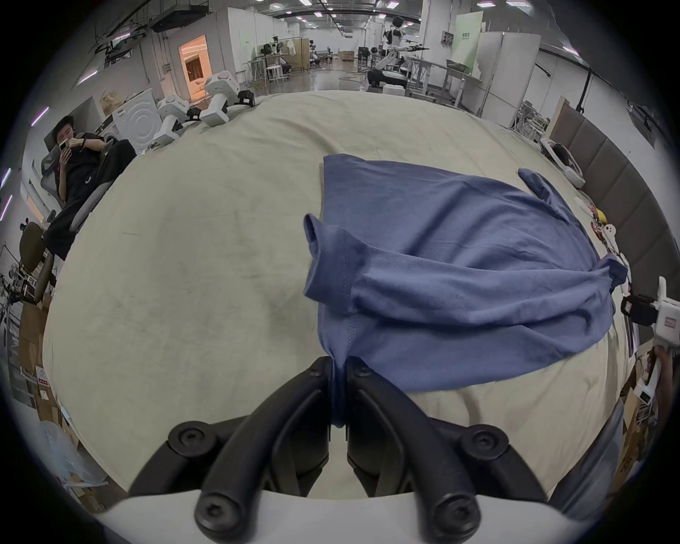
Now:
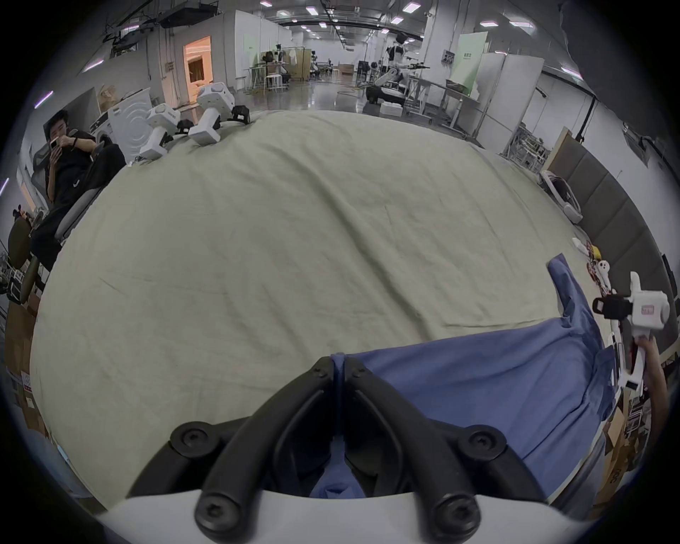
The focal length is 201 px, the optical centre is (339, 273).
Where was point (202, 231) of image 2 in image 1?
[219, 178]
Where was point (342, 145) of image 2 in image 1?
[340, 113]
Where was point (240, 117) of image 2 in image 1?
[246, 100]
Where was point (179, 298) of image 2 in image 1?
[197, 223]
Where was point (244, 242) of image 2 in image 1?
[256, 179]
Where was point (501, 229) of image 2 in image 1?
[492, 173]
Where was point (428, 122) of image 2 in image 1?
[431, 101]
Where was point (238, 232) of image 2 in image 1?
[250, 174]
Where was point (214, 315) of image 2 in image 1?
[227, 228]
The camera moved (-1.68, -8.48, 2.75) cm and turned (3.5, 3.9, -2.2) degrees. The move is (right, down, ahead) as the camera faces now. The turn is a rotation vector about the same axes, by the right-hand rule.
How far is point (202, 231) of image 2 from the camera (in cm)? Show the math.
In image 1: (219, 178)
Lens distortion: too large to triangulate
Depth ~ 22.4 cm
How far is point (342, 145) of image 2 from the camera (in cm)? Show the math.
In image 1: (340, 113)
Lens distortion: too large to triangulate
Depth ~ 39.3 cm
